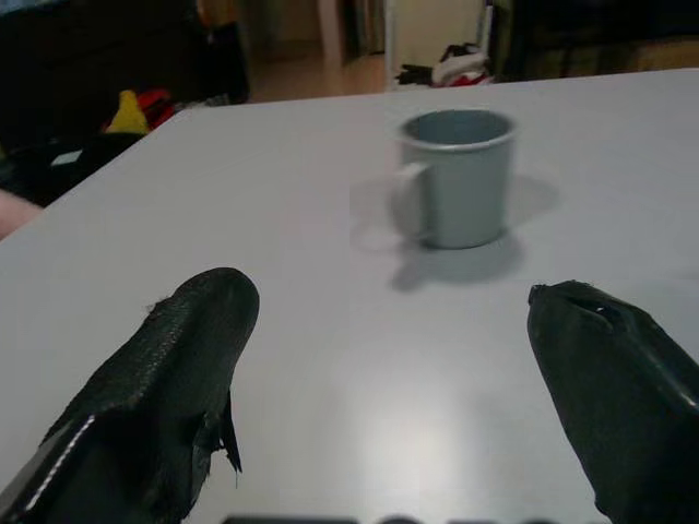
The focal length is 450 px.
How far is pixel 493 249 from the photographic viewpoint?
0.31 metres

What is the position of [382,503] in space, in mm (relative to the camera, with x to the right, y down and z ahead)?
(13, 97, 180)

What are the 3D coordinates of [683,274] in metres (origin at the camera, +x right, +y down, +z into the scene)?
(0.202, 0.006, 0.269)

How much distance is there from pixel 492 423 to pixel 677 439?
154 mm

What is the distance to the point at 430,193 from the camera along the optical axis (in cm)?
29.4

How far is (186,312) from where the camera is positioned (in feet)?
0.24

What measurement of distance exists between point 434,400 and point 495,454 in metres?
0.04

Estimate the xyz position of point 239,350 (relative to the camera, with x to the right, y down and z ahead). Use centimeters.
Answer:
(-2.3, 1.8, 9.3)

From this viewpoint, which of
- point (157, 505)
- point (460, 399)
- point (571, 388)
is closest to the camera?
point (157, 505)

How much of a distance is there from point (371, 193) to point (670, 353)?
1.111ft

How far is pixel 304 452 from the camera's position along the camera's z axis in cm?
20.2

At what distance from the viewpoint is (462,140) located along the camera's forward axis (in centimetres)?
33.1

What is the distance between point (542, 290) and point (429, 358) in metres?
0.15

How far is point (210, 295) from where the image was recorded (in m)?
0.08

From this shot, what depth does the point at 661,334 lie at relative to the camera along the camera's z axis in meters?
0.07

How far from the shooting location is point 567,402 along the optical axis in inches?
3.36

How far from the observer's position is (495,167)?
282 mm

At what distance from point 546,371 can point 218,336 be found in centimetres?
6.8

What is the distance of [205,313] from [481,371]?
7.24 inches

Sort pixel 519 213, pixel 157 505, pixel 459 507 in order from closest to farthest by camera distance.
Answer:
pixel 157 505 → pixel 459 507 → pixel 519 213

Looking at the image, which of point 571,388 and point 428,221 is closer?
point 571,388

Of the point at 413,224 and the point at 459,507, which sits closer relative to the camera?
the point at 459,507

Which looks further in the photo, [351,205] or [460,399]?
[351,205]
